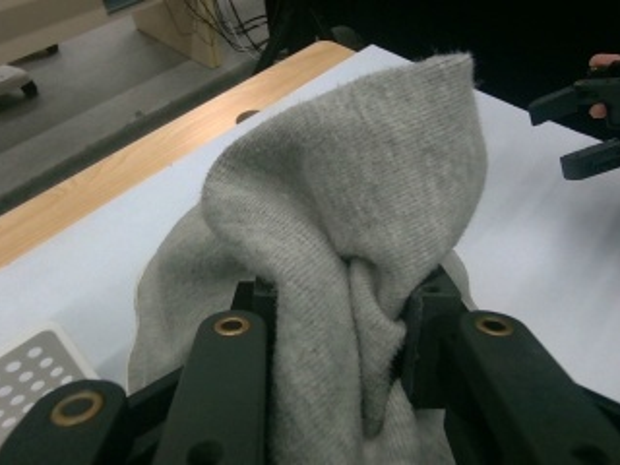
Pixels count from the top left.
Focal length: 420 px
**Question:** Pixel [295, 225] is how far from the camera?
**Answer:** Around 0.086 m.

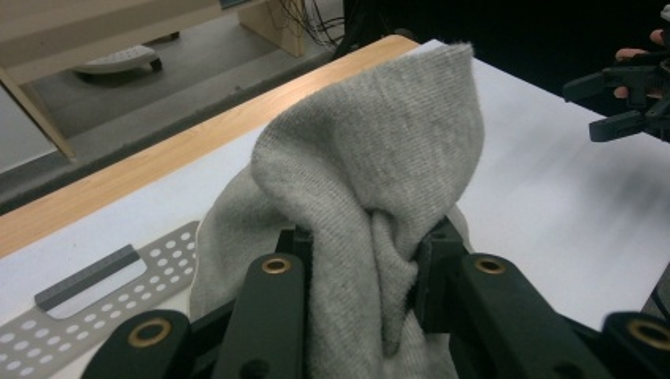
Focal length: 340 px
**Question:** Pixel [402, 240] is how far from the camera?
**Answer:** Around 0.085 m.

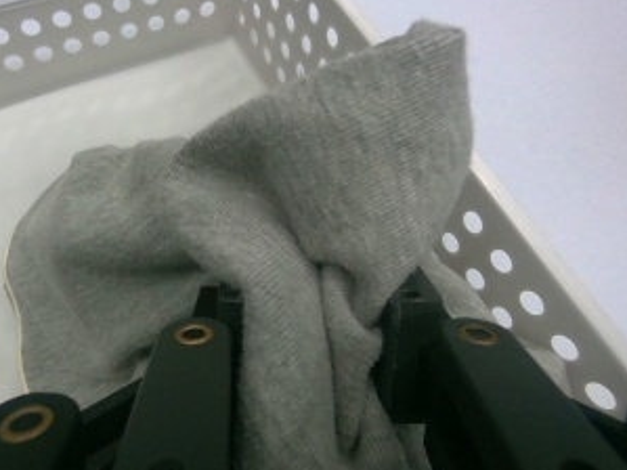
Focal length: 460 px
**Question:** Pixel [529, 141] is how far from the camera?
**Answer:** Around 0.265 m.

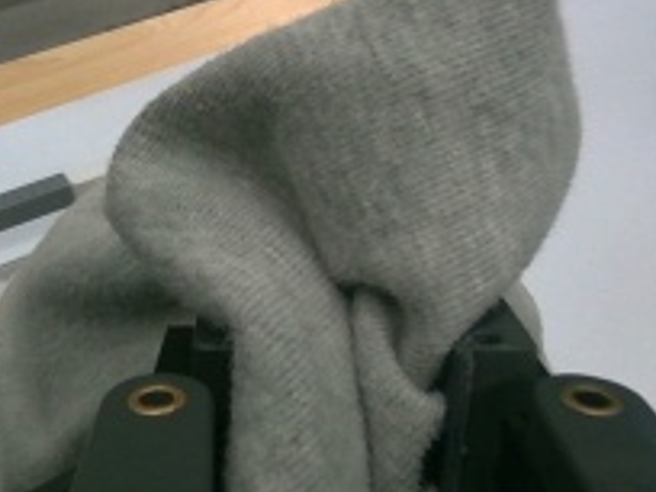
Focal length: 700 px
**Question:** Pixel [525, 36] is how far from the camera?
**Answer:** Around 0.080 m.

